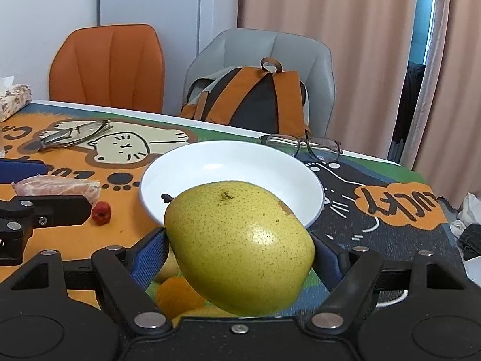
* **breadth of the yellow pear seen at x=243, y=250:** 2.0 inches.
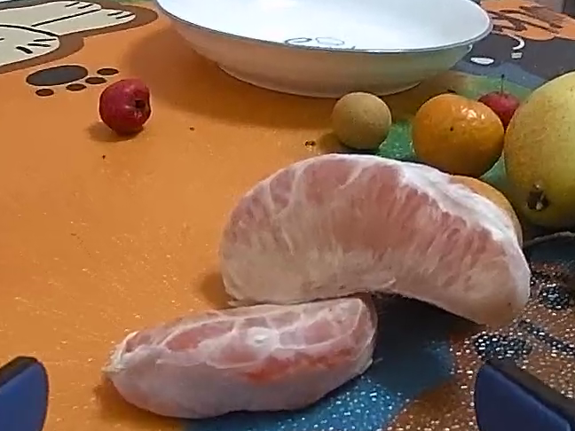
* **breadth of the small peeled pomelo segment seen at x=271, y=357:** 1.0 inches.
